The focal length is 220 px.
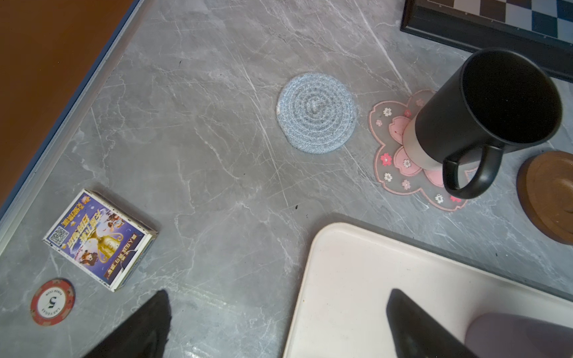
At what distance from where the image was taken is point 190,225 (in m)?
0.249

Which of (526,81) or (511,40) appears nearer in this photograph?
(526,81)

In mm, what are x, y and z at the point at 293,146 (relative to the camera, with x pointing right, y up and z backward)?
(7, 39, -282)

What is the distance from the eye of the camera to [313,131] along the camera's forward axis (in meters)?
0.283

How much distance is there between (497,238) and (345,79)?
0.854ft

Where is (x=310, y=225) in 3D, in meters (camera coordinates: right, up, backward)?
(0.027, -0.050, -0.260)

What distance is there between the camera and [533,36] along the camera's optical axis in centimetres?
30.8

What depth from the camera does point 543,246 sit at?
0.907 ft

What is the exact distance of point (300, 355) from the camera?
0.226 metres

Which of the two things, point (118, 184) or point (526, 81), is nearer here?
point (526, 81)

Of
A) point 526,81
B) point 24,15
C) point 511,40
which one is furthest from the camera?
point 511,40

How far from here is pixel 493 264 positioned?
0.267m

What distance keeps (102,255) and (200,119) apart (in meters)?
0.172

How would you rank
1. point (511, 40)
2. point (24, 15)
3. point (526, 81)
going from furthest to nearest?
point (511, 40)
point (24, 15)
point (526, 81)

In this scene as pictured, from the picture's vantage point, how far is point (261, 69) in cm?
30.6

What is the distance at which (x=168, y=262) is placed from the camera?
238 millimetres

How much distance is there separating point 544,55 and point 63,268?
0.652m

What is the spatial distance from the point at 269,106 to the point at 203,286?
0.214 meters

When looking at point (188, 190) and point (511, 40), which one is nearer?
point (188, 190)

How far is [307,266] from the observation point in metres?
0.239

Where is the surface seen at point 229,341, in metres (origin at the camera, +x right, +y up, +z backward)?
(-0.058, -0.153, -0.226)

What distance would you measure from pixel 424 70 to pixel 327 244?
0.895 feet

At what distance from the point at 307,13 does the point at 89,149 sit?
0.344 metres
